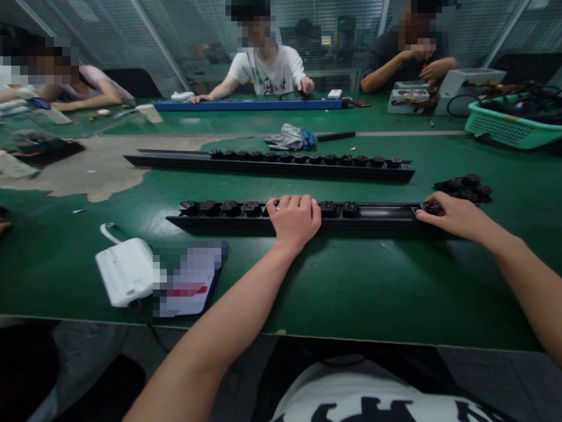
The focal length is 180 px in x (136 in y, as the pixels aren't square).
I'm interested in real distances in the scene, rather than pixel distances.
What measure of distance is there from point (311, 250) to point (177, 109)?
1.271 meters

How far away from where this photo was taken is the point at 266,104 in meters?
0.999

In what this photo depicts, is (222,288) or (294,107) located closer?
(222,288)

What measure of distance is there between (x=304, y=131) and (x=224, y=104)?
2.039ft

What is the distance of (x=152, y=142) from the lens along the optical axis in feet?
2.875

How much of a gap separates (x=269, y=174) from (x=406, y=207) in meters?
0.380

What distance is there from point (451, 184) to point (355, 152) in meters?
0.327

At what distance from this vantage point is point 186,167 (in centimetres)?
65.2

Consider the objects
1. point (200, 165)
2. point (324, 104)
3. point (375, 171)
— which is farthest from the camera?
point (324, 104)

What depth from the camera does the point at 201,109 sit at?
1100 mm

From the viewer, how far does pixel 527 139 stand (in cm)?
41.6

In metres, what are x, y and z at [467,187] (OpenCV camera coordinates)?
(0.426, -0.074, 0.345)

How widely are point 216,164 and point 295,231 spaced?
461 mm

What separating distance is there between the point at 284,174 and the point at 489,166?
0.585 metres

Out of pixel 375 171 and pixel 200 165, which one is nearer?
pixel 375 171

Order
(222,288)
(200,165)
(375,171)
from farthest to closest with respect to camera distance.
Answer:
(200,165), (375,171), (222,288)

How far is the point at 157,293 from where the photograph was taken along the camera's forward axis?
0.997 ft

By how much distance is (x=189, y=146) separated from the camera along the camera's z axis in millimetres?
806

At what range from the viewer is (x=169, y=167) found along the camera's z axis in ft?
2.211

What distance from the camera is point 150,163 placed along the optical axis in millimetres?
711

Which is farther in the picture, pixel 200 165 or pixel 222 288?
pixel 200 165

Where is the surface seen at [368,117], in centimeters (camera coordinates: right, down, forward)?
(40.6, -58.0, 81.2)

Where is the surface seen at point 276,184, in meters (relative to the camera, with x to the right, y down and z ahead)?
(-0.009, -0.094, 0.518)
